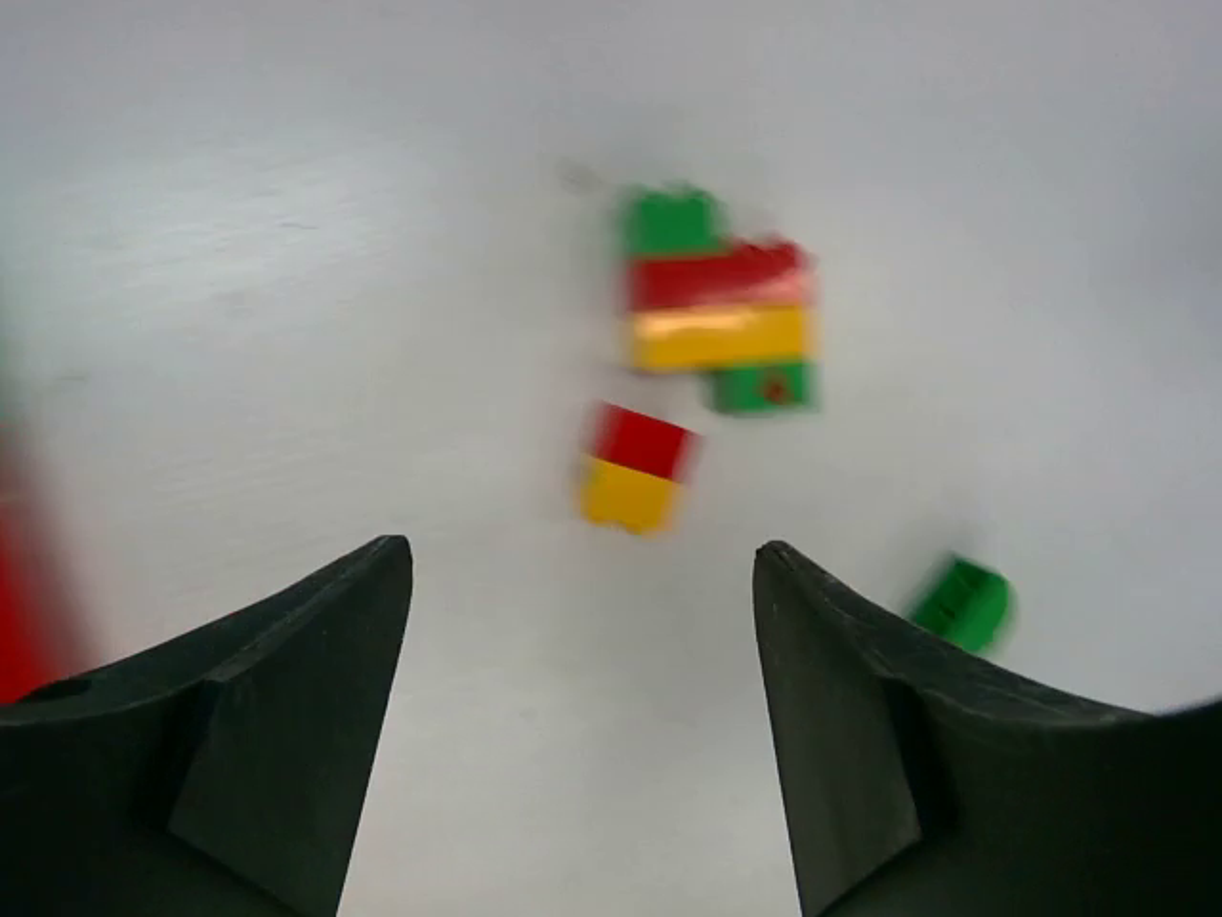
Question: Given a 0.036 m finger opening, is the green brick @ (669, 224) narrow enough?
Answer: yes

Question: right or left: where does the small green lego @ (965, 606) have to go to get to the green brick @ (669, 224)?
Answer: left

Question: To place the small green lego @ (965, 606) at the green brick @ (669, 224), would a person move it down or up in the picture?
Answer: up

